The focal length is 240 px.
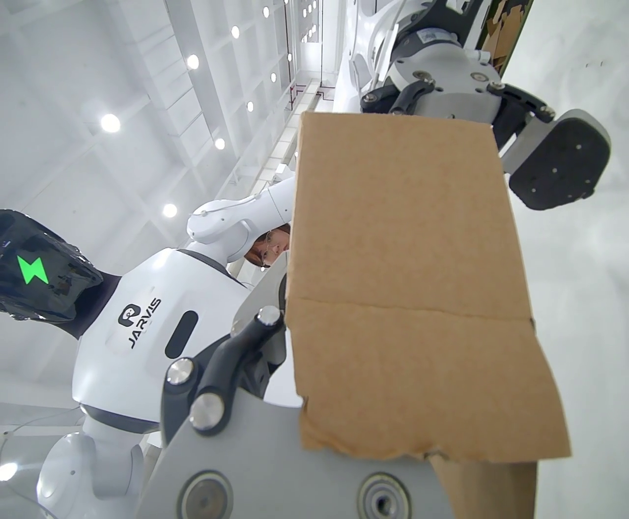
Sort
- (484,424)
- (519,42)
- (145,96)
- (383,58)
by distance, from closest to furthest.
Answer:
(484,424) → (383,58) → (519,42) → (145,96)

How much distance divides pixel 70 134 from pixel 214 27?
3159mm

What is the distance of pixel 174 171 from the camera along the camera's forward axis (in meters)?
4.485

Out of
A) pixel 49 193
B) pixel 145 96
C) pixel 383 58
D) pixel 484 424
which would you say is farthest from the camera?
pixel 145 96

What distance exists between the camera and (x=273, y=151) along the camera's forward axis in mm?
6618

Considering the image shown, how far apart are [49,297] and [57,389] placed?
487.2cm

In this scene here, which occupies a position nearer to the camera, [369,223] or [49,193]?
[369,223]

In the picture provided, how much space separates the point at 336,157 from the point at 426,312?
0.060 m

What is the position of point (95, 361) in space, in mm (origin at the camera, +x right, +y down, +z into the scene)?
(-295, 159, 315)

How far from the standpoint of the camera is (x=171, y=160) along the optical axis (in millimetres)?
4518

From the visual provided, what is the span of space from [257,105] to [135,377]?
7026 mm

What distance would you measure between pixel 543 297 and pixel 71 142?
499.7 centimetres

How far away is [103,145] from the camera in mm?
3518

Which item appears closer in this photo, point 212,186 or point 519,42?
point 519,42

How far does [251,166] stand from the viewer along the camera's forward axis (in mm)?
6159

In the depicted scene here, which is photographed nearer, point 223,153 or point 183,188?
point 183,188

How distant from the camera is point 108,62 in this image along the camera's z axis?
3.306m

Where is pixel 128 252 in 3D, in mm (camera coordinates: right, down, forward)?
(-3011, 58, 3963)

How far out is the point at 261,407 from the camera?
0.058 meters

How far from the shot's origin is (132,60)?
3.549m

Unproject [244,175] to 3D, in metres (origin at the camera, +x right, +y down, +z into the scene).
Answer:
(-1.534, -1.902, 6.032)

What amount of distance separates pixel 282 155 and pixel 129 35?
12.786 ft

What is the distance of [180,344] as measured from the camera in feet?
1.111
